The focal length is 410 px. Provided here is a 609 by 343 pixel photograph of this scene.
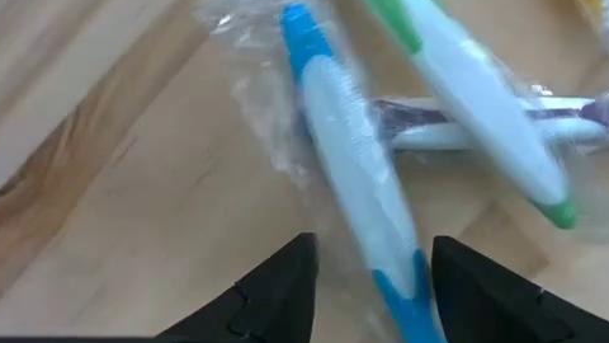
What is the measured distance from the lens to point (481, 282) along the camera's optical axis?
71 millimetres

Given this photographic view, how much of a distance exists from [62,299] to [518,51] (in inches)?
5.67

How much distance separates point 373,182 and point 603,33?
85mm

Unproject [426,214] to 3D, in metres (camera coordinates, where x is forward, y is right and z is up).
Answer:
(0.122, 0.037, -0.013)

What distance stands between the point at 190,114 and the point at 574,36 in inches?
4.38

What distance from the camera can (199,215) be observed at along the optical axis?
113 mm

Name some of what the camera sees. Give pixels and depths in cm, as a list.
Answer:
- wrapped blue-and-white toothbrush (357,201): 9.8 cm
- green-and-white toothbrush (471,94): 9.5 cm

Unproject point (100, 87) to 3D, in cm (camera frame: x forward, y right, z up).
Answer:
(10.3, -4.9, 2.0)

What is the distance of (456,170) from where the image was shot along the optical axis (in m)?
0.120

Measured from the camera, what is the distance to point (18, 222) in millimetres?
107

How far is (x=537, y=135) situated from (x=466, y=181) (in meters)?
0.027

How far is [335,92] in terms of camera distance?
95 mm

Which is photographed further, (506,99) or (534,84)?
(534,84)

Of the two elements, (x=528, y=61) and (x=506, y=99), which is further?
(x=528, y=61)

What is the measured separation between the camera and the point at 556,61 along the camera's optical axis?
117 millimetres

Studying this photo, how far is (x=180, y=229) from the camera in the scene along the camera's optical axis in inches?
4.46

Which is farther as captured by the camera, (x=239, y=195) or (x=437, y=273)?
(x=239, y=195)

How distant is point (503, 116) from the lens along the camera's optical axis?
0.314ft
